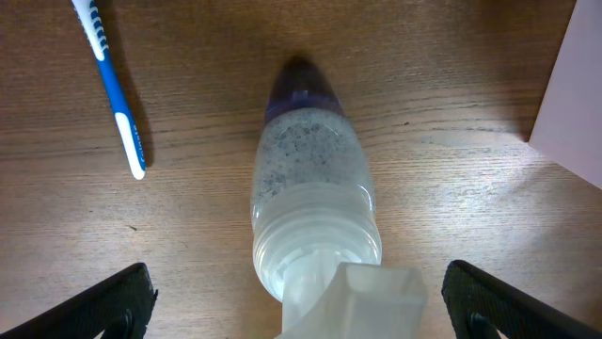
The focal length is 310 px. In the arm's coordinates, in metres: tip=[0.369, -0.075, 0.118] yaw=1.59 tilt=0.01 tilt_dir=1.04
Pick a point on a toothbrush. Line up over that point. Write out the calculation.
Toothbrush: at (126, 126)
Going straight down, the gripper lands at: (298, 264)
Gap right in the image ≈ -0.108 m
Gap up in the image ≈ 0.011 m
Image right, in the arm's axes = (cos(yaw), sin(yaw)) = (cos(1.59), sin(1.59)) = (-0.019, 1.000)
Image up, in the arm's axes = (-sin(yaw), cos(yaw)) = (-1.000, -0.019)
Move = gap right × image right + gap up × image up = -0.108 × (-0.019, 1.000) + 0.011 × (-1.000, -0.019) = (-0.009, -0.108) m
Goal = tip + move = (0.369, -0.075) + (-0.009, -0.108) = (0.360, -0.183) m
Distance to move = √((-0.009)² + (-0.108)²) = 0.108 m
Already lined up (within 0.02 m)? 0.108 ≥ 0.02, so no
